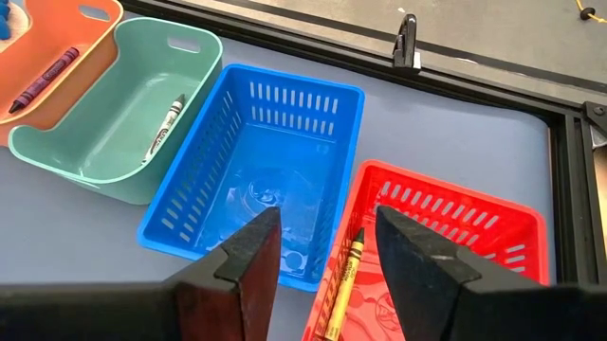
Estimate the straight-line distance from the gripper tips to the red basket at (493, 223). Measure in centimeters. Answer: That's about 14.6 cm.
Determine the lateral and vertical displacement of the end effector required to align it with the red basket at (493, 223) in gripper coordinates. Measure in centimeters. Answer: It's 11.3 cm to the right and 4.7 cm down in the gripper's frame.
